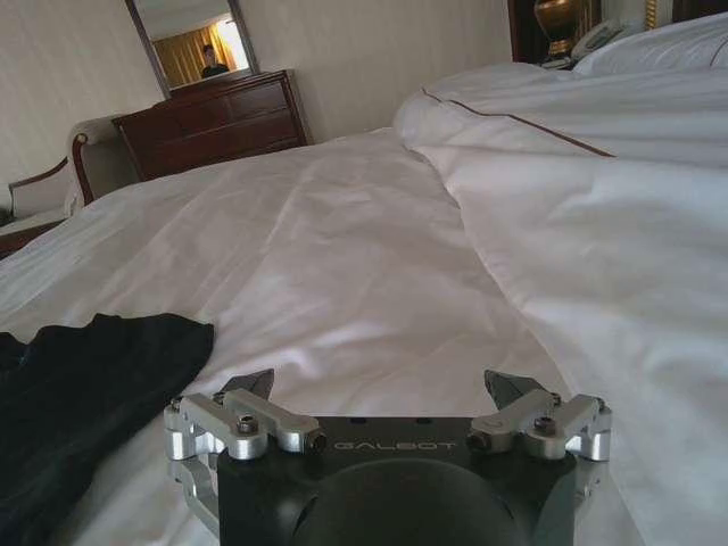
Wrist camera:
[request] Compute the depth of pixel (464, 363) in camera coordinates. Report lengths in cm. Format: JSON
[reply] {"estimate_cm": 33.3}
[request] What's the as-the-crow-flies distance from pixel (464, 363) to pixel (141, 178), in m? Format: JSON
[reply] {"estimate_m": 3.136}
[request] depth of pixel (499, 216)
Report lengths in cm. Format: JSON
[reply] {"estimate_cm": 47.3}
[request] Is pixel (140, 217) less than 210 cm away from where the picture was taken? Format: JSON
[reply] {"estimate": true}
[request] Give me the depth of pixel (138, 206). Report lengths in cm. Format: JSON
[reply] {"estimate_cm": 113.4}
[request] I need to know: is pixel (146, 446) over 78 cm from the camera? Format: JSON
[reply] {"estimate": false}
